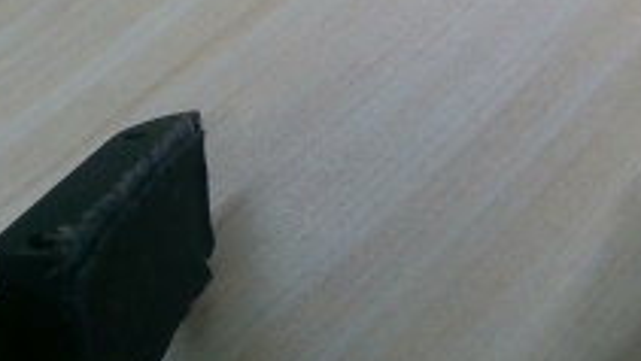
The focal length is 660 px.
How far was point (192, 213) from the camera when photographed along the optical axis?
0.289 ft

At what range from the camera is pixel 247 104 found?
12.0cm

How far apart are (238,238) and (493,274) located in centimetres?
4.1

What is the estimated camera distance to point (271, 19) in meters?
0.126

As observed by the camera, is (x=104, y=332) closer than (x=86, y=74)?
Yes

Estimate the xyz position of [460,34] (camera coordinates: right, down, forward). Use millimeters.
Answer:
(26, -27, 120)

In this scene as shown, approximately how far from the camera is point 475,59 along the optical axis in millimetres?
117

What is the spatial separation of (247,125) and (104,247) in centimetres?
5.2

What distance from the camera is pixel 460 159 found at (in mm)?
111

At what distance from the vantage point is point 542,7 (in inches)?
4.72

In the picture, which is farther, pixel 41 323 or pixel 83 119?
pixel 83 119

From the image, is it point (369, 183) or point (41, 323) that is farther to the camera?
point (369, 183)

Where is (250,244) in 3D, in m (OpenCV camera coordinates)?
(-0.011, 0.010, 0.110)

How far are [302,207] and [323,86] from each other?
0.023m

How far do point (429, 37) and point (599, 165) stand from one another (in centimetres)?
3.9

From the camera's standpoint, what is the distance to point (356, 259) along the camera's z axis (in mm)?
107

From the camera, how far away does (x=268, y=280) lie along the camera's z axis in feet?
0.354

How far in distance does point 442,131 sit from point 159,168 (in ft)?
0.171

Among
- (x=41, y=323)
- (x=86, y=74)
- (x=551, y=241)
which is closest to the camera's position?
(x=41, y=323)

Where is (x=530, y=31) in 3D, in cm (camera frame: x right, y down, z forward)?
(3.9, -2.8, 11.8)

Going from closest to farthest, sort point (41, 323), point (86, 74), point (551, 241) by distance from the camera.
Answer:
point (41, 323) → point (551, 241) → point (86, 74)

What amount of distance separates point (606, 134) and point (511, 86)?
0.019 m

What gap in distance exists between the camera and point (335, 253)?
0.108 m
